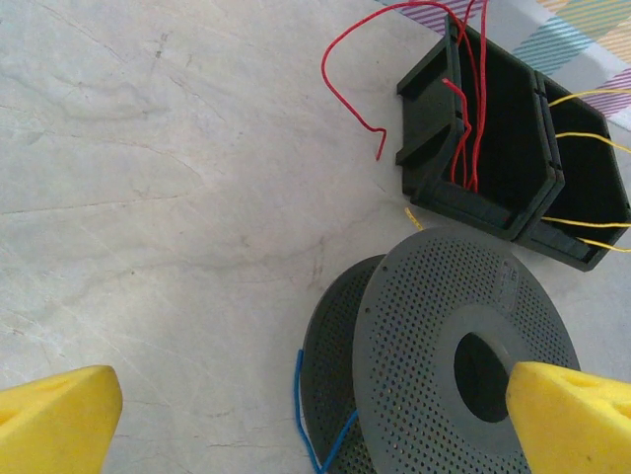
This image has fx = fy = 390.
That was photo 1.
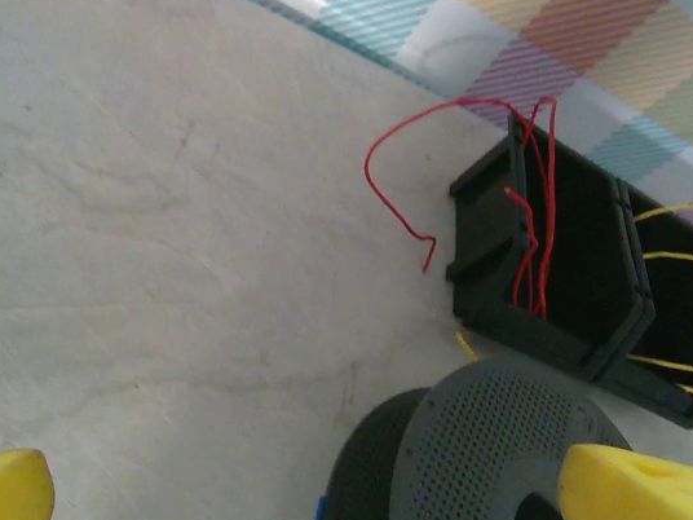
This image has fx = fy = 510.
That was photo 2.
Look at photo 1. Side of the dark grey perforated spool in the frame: right.
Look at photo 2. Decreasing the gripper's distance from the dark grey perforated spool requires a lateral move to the right.
